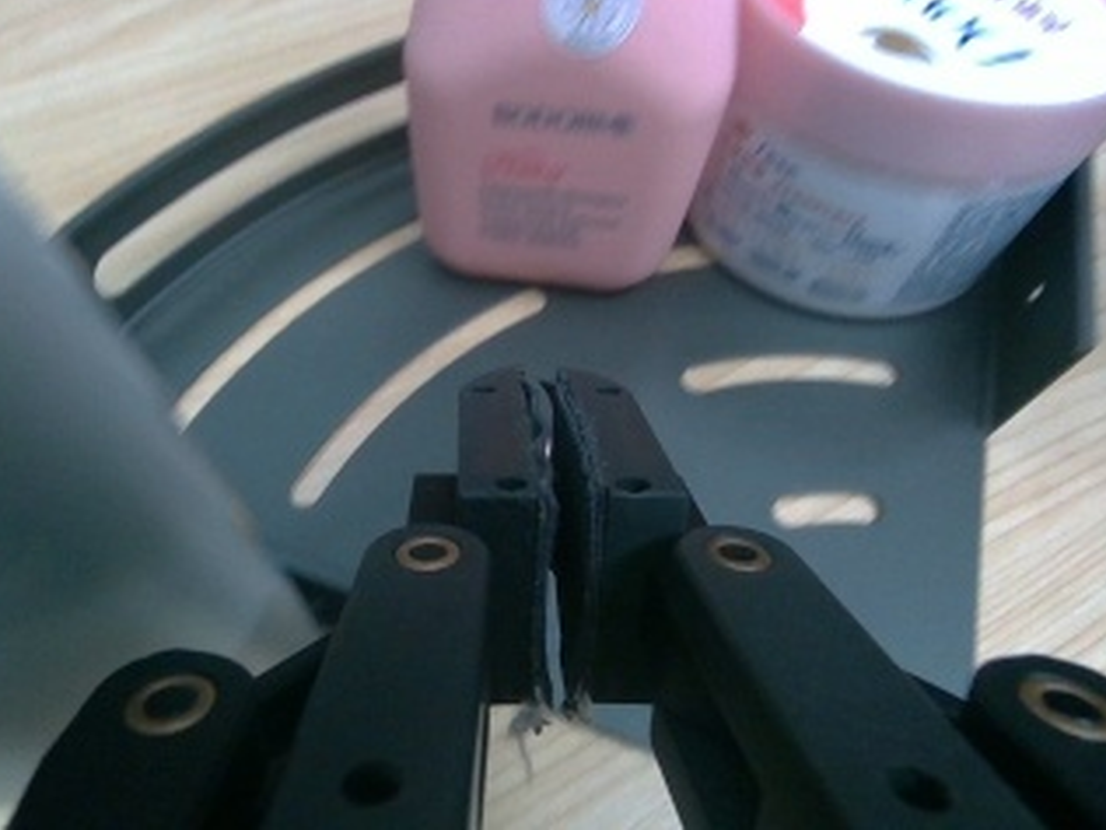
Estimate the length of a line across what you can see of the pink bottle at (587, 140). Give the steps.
Real size ≈ 6.6 cm
Endpoints: (411, 140), (712, 140)
Size in the image = 712 − 411 = 301 px
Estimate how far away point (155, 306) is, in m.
0.21
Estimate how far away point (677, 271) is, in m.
0.22
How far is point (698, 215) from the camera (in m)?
0.21
